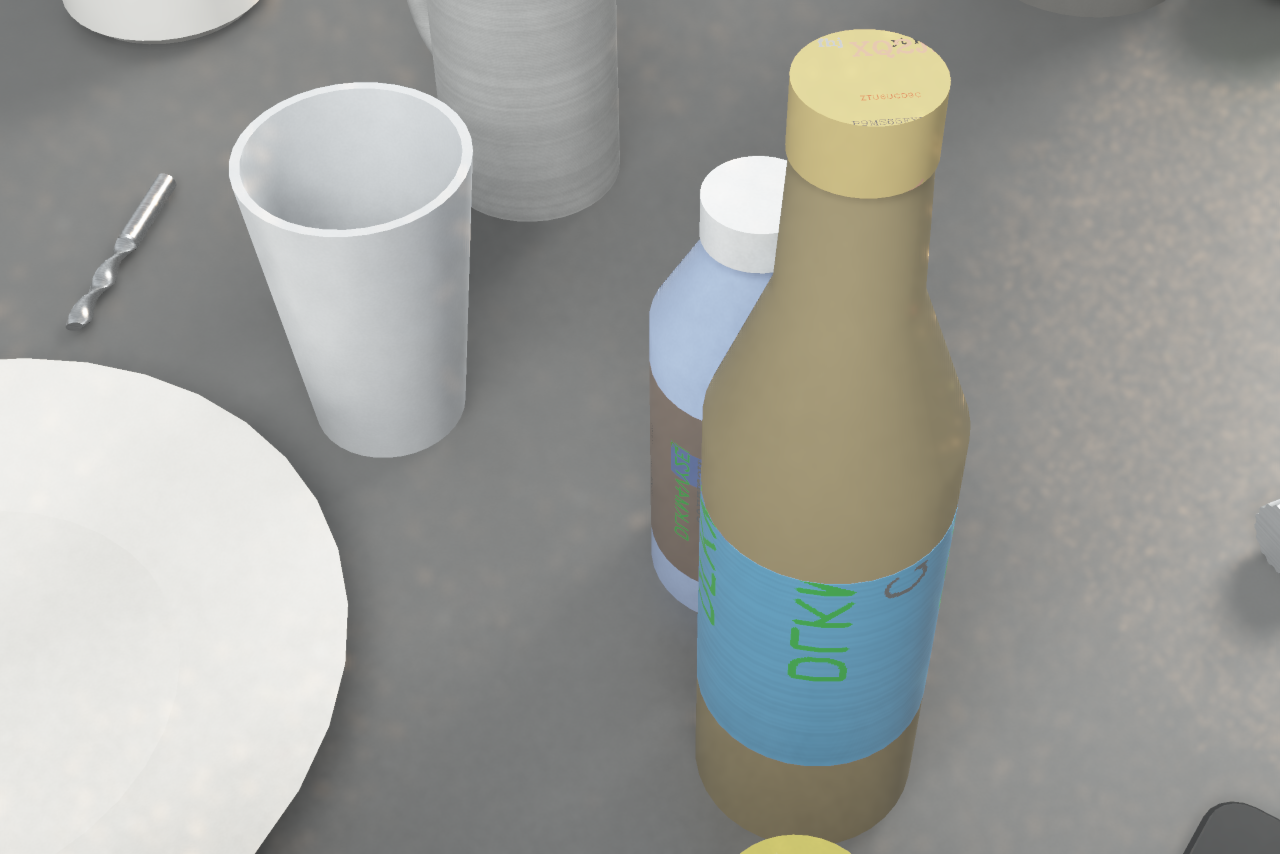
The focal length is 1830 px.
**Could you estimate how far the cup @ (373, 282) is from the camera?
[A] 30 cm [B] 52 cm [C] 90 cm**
B

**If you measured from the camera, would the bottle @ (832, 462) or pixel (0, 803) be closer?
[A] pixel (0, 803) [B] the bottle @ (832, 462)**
B

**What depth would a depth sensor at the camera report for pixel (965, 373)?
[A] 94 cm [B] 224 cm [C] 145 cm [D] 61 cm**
D

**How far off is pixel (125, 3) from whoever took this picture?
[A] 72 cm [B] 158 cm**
A

